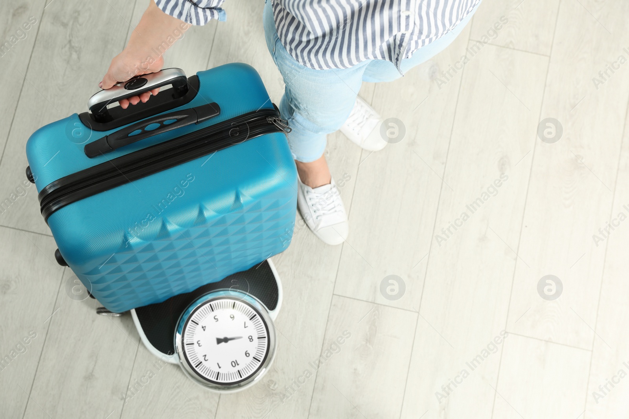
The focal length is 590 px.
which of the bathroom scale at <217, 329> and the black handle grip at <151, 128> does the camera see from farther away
The bathroom scale.
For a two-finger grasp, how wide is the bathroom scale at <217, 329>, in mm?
Roughly 281 millimetres.
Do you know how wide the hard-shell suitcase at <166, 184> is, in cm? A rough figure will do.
Roughly 40 centimetres.
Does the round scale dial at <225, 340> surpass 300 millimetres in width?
No.
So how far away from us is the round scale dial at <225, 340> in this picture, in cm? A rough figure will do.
Roughly 122 centimetres.
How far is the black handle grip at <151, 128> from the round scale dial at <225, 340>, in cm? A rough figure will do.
Roughly 50 centimetres.
